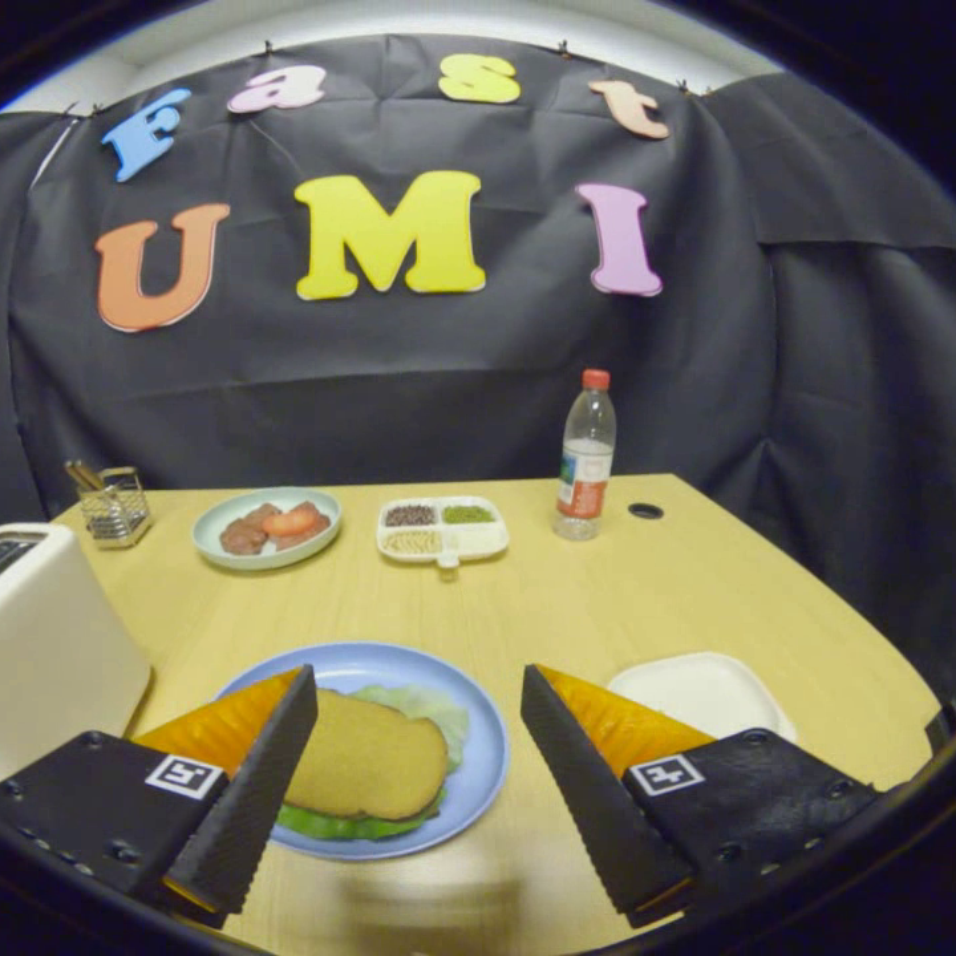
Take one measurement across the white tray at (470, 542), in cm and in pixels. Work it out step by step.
True size ≈ 16.5 cm
Opposite edges: (375, 535), (505, 529)
Apparent size = √((505 - 375)² + (535 - 529)²) = 130 px
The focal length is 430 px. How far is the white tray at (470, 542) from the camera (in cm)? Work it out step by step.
Depth = focal length × true size / apparent size = 430 × 16.5 / 130 = 54.6 cm
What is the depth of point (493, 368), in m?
0.78
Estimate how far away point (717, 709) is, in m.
0.23
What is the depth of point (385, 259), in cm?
68.9
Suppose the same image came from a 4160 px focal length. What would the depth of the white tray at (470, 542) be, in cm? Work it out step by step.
Depth = focal length × true size / apparent size = 4160 × 16.5 / 130 = 528.0 cm
